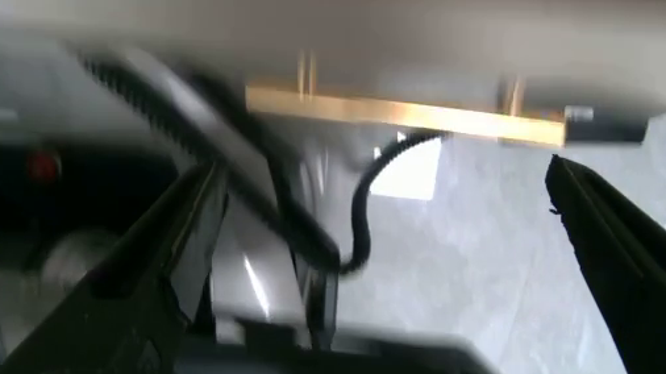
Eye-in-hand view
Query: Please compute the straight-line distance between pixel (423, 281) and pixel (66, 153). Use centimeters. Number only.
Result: 60.2
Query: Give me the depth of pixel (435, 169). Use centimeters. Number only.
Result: 69.8
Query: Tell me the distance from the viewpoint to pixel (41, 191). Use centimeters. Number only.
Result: 48.2
